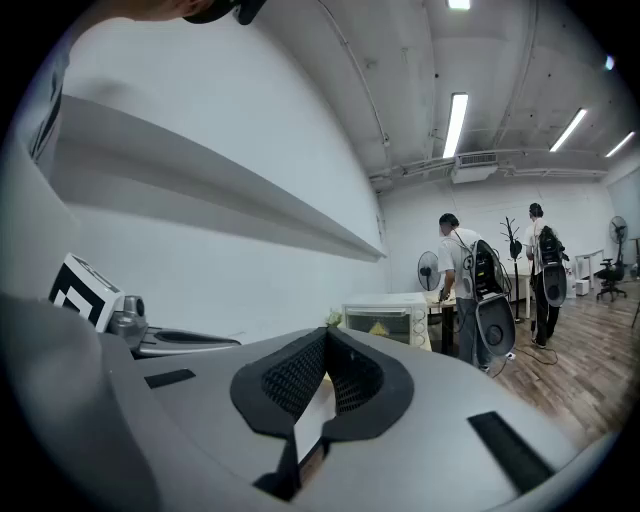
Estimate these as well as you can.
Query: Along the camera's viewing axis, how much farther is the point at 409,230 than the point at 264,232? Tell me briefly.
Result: Looks like 2.5 m.
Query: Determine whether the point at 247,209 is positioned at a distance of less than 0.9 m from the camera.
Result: yes
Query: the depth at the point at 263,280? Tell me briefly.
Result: Close to 0.6 m.
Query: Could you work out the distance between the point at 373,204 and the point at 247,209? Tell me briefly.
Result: approx 2.5 m
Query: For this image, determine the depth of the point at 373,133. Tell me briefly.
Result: 1.8 m from the camera.
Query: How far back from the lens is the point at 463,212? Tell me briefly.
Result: Depth: 2.4 m.
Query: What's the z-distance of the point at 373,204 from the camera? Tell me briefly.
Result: Depth: 2.6 m.
